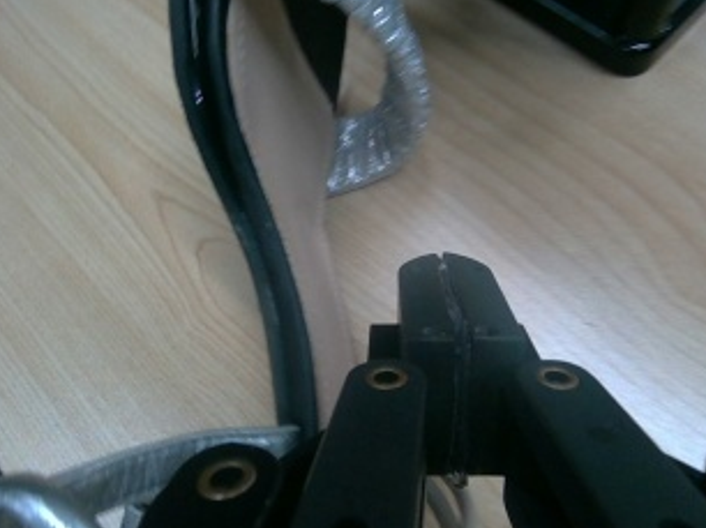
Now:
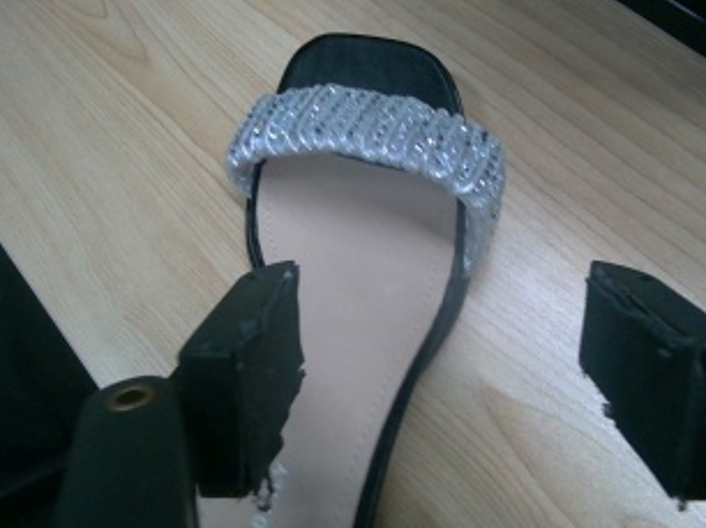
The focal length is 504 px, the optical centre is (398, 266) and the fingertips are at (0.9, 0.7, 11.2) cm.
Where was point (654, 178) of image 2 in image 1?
[450, 115]
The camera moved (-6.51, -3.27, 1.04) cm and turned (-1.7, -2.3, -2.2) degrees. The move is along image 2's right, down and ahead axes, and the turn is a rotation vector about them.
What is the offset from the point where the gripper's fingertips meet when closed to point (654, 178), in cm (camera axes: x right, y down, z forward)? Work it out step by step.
Match in image 1: (450, 115)
Lens distortion: small
Corrected for the turn = (450, 115) rotated by (1.7, 2.3, 2.2) degrees = (477, 100)
Shift in x = 477 - 654 = -177 px
Pixels from centre = 477 - 398 = 79 px
Depth = (focal length · move right - pixels from centre · move ahead) / shift = (504 · (-6.51) - 79 · 1.04) / (-177) = (-3281.04 - 82.16) / (-177) = -3363.2 / (-177) = 19.0 cm
Right of the camera = (x - centre x) · depth / focal length = (654 - 398) · 19.0 / 504 = 9.7 cm
Down from the camera = (y - centre y) · depth / focal length = (178 - 266) · 19.0 / 504 = -3.3 cm
Offset = (right, down, depth) - fingertips = (9.7, -3.3, 19.0) - (0.9, 0.7, 11.2) = (8.8, -4.0, 7.8) cm
Between the fingers? no
